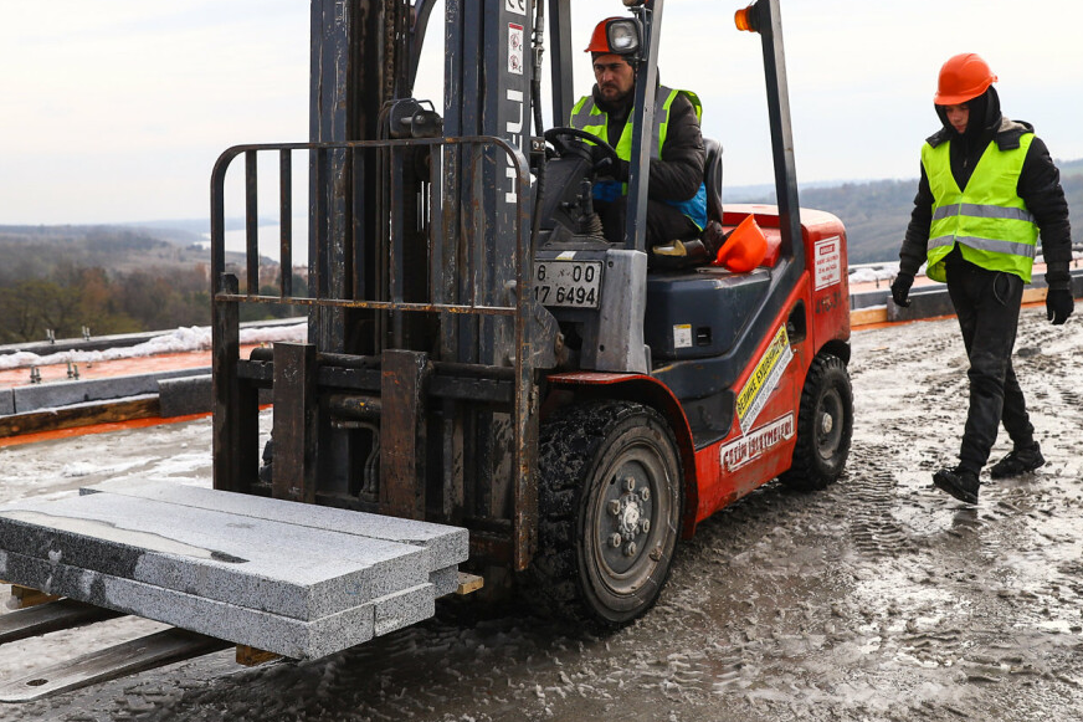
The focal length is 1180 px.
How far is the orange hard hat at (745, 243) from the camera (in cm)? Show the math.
Edge pixels: (755, 219), (715, 264)
Real size: about 27.0 cm
Size in pixels = sqrt((755 - 715)^2 + (264 - 219)^2) = 60 px
Depth = focal length * real size / size in pixels = 1180 * 27.0 / 60 = 531.0 cm
